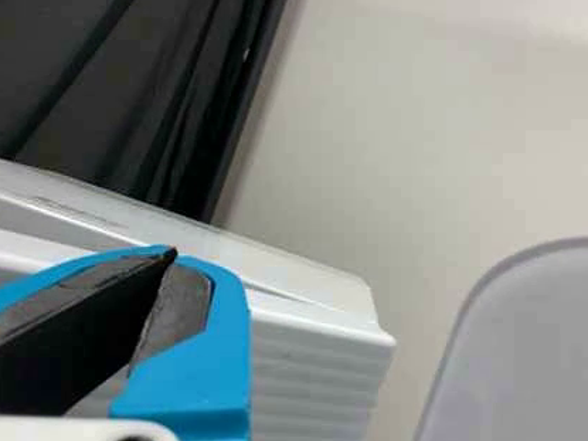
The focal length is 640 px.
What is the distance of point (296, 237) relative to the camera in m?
0.968

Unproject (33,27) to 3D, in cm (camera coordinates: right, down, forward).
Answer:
(-28.4, -21.2, 73.6)

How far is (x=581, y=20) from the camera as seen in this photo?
0.814m

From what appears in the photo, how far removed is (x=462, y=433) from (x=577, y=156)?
2.299ft

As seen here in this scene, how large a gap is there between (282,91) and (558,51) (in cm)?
41.8

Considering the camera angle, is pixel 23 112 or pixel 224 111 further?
pixel 224 111

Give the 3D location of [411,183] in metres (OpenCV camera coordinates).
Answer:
(0.166, -0.052, 0.893)

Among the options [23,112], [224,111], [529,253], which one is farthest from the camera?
[224,111]

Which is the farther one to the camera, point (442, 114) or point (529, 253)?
point (442, 114)

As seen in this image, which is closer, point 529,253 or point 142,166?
point 529,253

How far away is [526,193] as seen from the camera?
2.678 feet

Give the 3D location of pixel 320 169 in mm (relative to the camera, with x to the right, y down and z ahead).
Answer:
(41, -77, 965)

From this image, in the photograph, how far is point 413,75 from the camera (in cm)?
91.5

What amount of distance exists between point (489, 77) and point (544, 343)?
0.748 metres

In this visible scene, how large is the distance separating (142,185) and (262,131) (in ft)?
0.665

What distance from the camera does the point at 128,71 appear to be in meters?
0.875

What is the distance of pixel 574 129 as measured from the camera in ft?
2.623

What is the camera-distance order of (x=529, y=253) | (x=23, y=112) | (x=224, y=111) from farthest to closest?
(x=224, y=111)
(x=23, y=112)
(x=529, y=253)

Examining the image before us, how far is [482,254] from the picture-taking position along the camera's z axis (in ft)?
2.733

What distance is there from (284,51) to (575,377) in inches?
36.10

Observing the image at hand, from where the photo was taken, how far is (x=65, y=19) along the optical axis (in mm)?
767

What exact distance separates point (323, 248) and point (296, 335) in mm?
654

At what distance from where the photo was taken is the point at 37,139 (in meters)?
0.791
